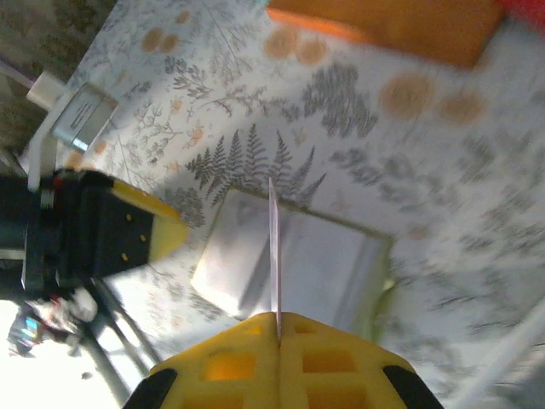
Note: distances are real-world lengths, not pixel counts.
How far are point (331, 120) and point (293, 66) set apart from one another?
0.255ft

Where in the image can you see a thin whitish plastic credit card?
(273, 248)

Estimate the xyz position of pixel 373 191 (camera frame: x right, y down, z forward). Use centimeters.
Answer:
(7.6, -1.0, 25.6)

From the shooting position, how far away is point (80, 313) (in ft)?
1.185

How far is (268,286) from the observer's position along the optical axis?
0.262 metres

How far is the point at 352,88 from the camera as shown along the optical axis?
0.945 feet

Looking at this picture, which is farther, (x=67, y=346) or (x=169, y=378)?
(x=67, y=346)

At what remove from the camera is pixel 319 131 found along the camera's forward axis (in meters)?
0.292

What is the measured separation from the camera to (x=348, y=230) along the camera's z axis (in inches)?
9.69

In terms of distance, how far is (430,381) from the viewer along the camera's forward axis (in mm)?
207

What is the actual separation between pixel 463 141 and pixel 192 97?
282 mm

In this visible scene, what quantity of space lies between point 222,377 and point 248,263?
205mm

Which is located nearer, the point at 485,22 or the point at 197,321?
the point at 485,22

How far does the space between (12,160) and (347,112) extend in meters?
0.570

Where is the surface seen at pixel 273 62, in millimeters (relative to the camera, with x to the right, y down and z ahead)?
(-1, -144, 338)

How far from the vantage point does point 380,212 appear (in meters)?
0.249

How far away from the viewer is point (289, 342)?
0.239 ft

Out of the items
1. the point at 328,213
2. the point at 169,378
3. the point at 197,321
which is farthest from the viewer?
the point at 197,321
